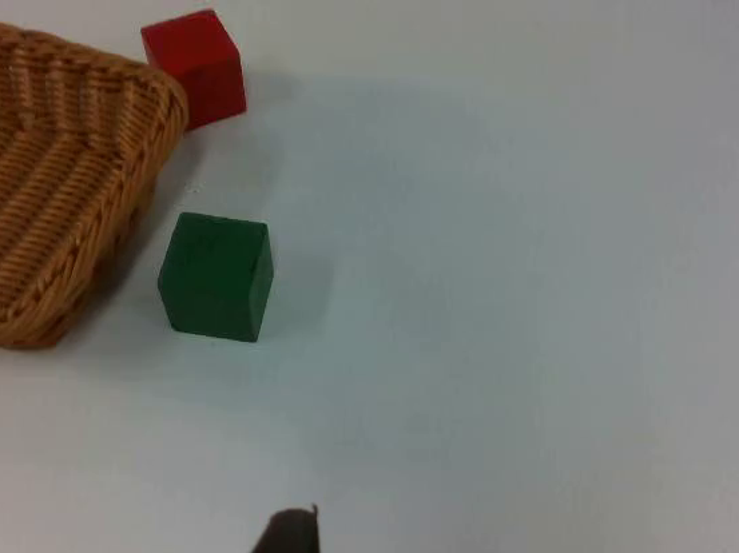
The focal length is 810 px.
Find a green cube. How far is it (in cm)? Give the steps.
Location: (217, 266)
Opposite edges: (207, 334), (224, 219)
Apparent size = √((224 − 207)² + (334 − 219)²) = 116 px
True size ≈ 6.4 cm
Depth = focal length × true size / apparent size = 810 × 6.4 / 116 = 44.7 cm
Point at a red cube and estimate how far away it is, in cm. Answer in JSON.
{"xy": [190, 47], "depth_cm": 50.6}
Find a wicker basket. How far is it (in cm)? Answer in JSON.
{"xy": [54, 132], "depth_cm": 51.7}
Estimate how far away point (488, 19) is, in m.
0.600
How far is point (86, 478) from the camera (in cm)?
41.3
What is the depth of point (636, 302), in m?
0.472
